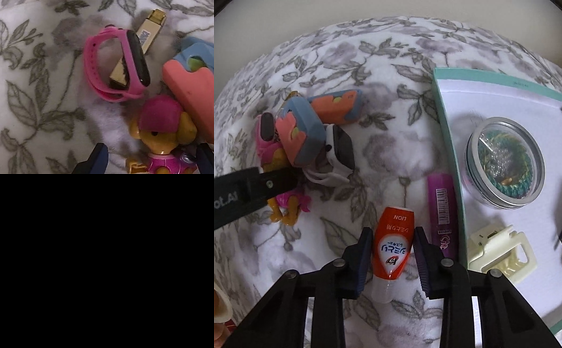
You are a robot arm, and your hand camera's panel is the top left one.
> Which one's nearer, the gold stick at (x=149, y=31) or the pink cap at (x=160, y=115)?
The closer one is the pink cap.
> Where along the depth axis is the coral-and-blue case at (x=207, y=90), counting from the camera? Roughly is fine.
Roughly 10cm.
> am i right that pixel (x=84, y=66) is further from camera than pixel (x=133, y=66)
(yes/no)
Yes.
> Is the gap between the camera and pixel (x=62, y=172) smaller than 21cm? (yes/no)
Yes.
